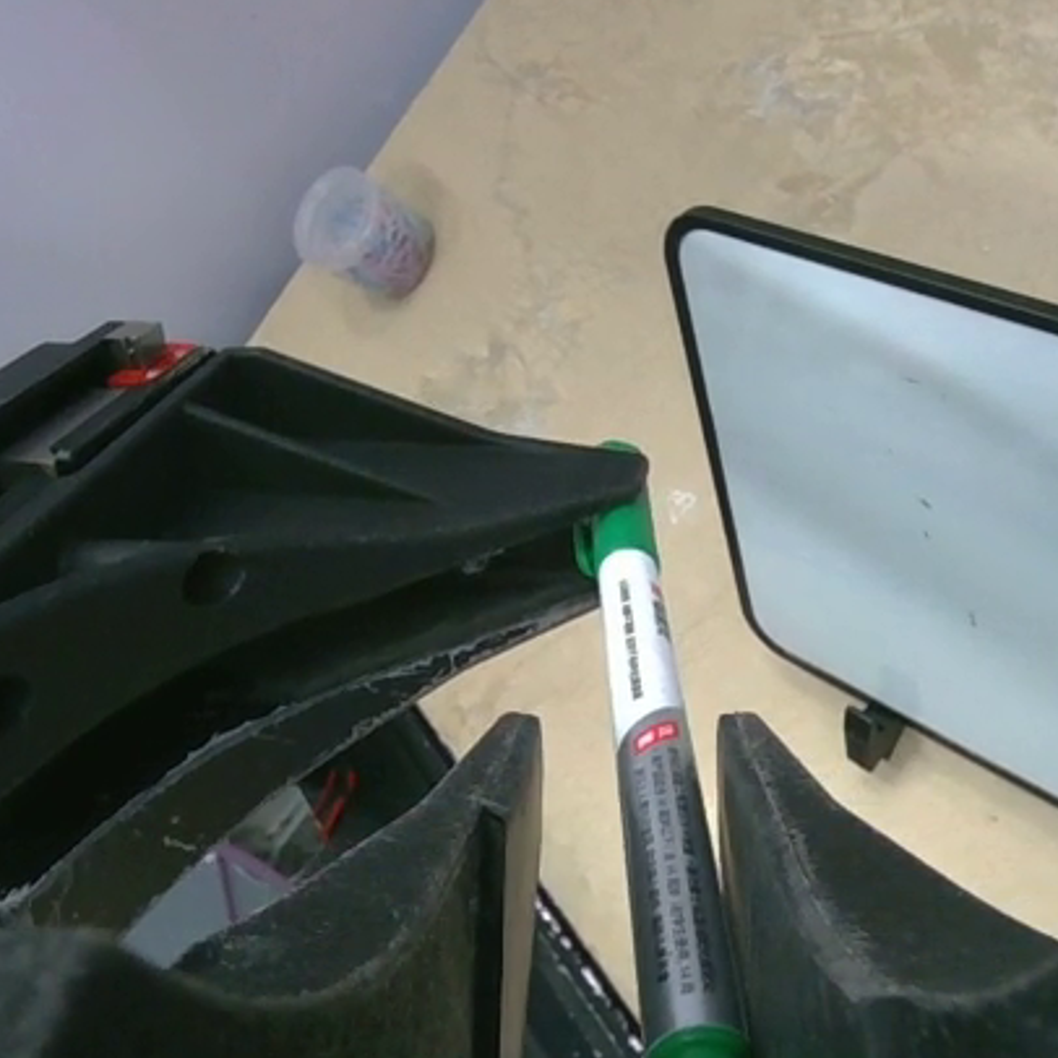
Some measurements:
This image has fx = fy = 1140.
> Point to a white marker.
x=663, y=803
> Locate a plastic cup with one point.
x=363, y=225
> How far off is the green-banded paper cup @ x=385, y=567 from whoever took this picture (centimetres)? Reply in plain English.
I can't spot any green-banded paper cup.
